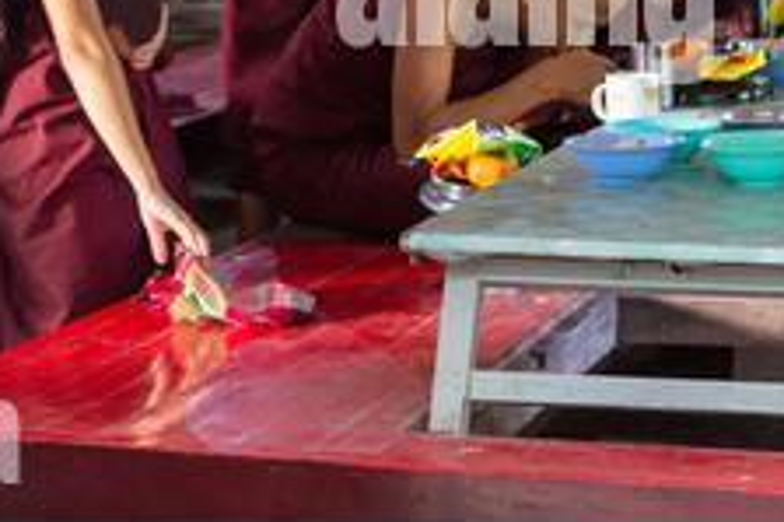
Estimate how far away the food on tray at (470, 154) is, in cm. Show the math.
Edges: (429, 177), (523, 130)
True size ≈ 15.9 cm
Size in the image = √((523 - 429)² + (177 - 130)²) = 105 px
Focal length ≈ 2420 px
Distance from the camera = focal length · true size / size in the image = 2420 · 15.9 / 105 = 366.5 cm
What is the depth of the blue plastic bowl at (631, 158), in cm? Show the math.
Edges: (564, 144), (678, 152)
True size ≈ 15.2 cm
Size in the image = √((678 - 564)² + (152 - 144)²) = 114 px
Distance from the camera = focal length · true size / size in the image = 2420 · 15.2 / 114 = 322.7 cm
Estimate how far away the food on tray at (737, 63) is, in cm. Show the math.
Edges: (699, 72), (768, 60)
True size ≈ 12.0 cm
Size in the image = √((768 - 699)² + (72 - 60)²) = 70 px
Distance from the camera = focal length · true size / size in the image = 2420 · 12.0 / 70 = 414.9 cm
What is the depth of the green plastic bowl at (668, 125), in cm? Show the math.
Edges: (605, 125), (720, 125)
True size ≈ 16.6 cm
Size in the image = 720 - 605 = 115 px
Distance from the camera = focal length · true size / size in the image = 2420 · 16.6 / 115 = 349.3 cm
